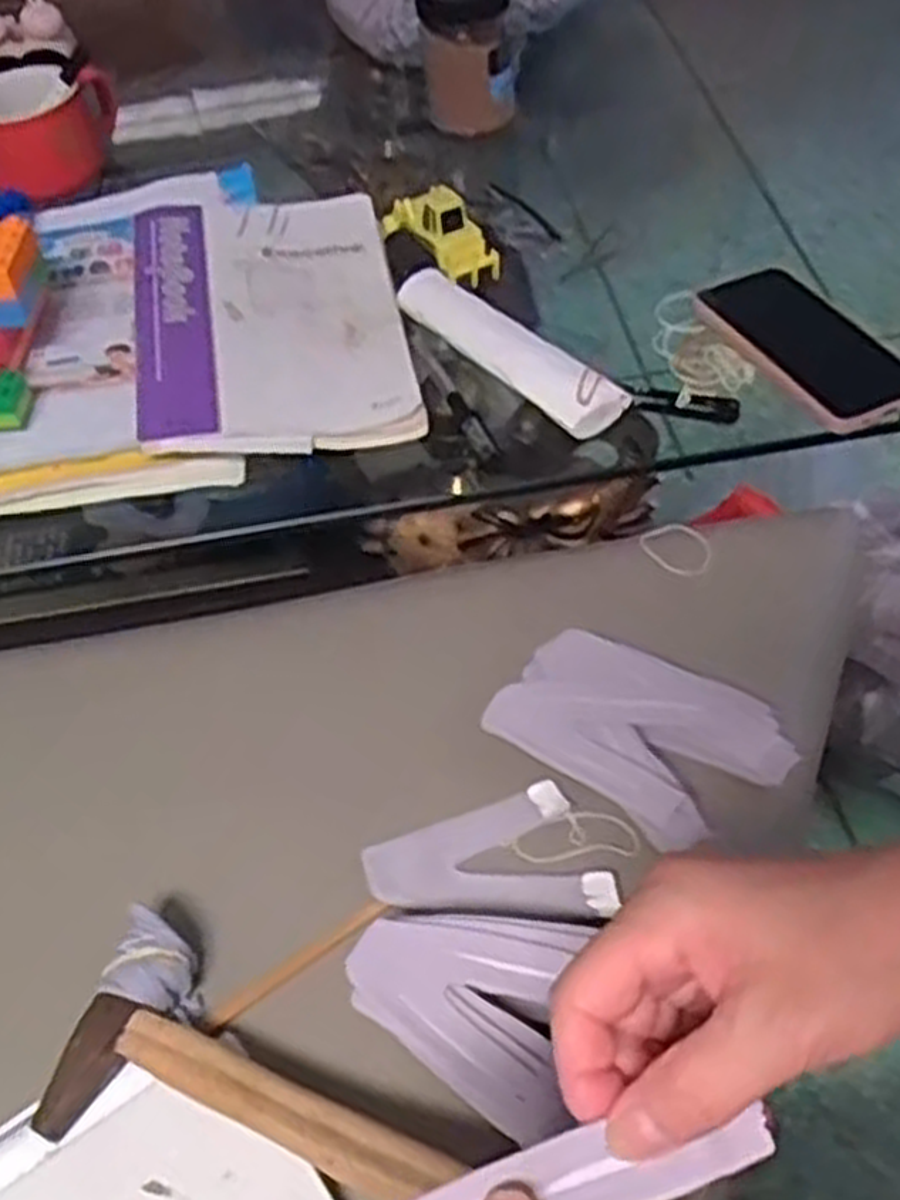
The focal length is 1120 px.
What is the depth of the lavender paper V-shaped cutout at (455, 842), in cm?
56.7
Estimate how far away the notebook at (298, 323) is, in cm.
77.9
